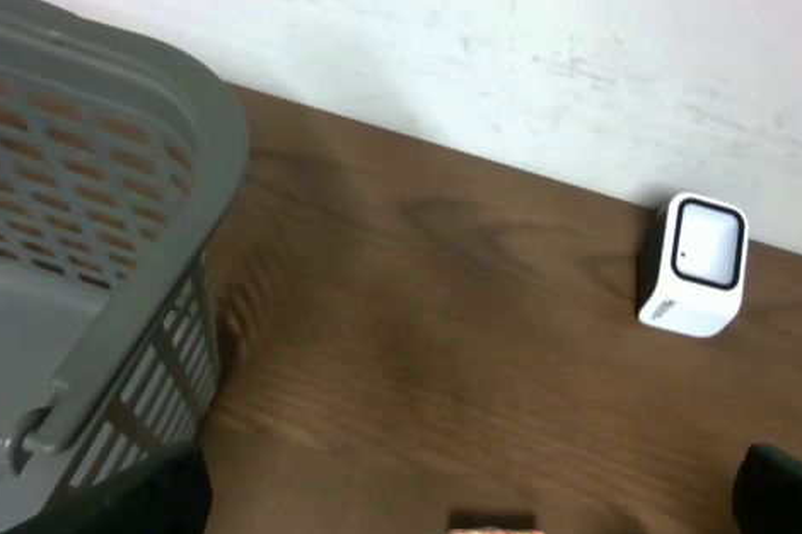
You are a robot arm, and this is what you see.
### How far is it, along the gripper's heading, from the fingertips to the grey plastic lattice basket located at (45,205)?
about 0.274 metres

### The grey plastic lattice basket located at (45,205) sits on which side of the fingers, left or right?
left

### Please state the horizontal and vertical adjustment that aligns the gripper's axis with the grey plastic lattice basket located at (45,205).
left 0.279 metres, then down 0.045 metres

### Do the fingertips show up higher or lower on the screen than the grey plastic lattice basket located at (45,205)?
lower

